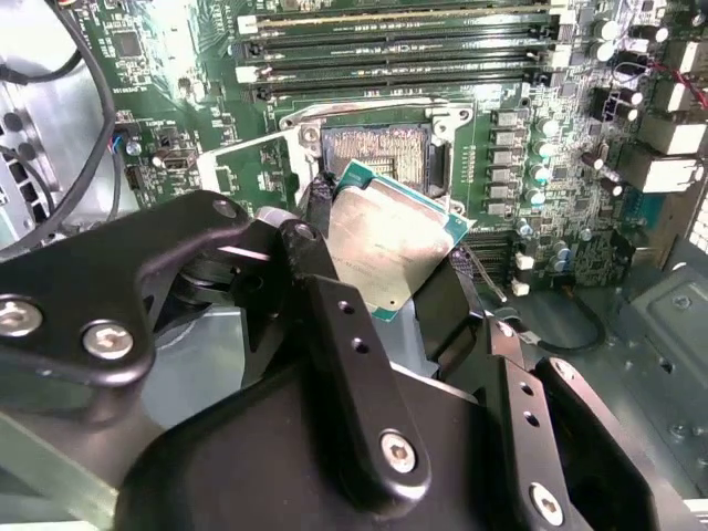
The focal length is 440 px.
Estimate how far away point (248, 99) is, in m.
0.23
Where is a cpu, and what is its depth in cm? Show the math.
Position in the image: (389, 237)
Endpoints: (329, 213), (430, 273)
Size in the image = √((430 - 329)² + (273 - 213)²) = 117 px
Real size ≈ 4.0 cm
Distance = focal length · real size / size in the image = 440 · 4.0 / 117 = 15.0 cm
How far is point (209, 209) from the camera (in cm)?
10.4
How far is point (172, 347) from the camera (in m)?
0.22
